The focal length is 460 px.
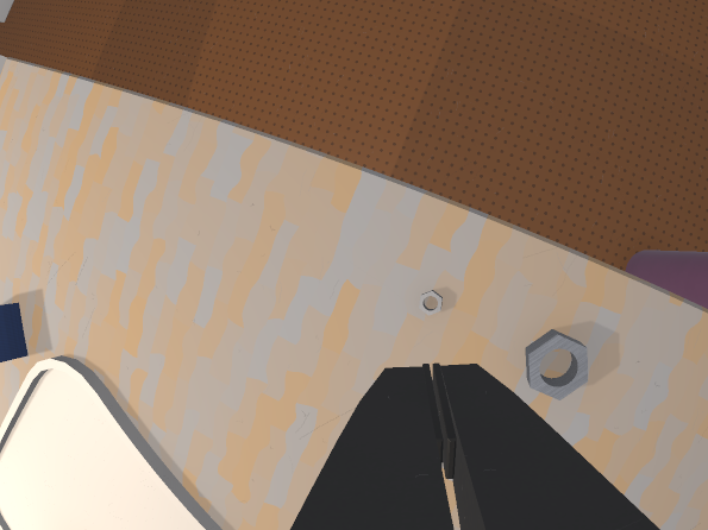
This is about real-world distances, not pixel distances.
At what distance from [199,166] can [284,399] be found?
128mm

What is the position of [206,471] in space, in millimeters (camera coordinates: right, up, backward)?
(-87, -118, -240)

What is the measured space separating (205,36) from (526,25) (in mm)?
690

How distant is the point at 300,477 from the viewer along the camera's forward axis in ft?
0.74

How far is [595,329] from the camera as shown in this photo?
186mm

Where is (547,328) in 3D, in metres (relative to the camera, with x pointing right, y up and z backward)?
(0.086, -0.029, -0.192)

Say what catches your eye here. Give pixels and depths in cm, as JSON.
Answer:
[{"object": "nut", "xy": [425, 308], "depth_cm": 20.1}]

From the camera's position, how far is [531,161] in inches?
30.33

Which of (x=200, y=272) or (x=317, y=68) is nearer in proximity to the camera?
(x=200, y=272)

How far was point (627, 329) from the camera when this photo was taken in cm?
18.2

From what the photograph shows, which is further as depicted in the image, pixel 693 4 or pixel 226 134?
pixel 693 4

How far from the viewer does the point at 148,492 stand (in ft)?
0.82

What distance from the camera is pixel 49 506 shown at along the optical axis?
28.2cm

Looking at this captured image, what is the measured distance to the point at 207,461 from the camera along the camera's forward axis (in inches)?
9.43

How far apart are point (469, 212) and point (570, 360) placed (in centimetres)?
8.2

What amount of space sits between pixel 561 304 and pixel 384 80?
74.0cm

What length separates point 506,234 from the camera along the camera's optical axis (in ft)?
0.64
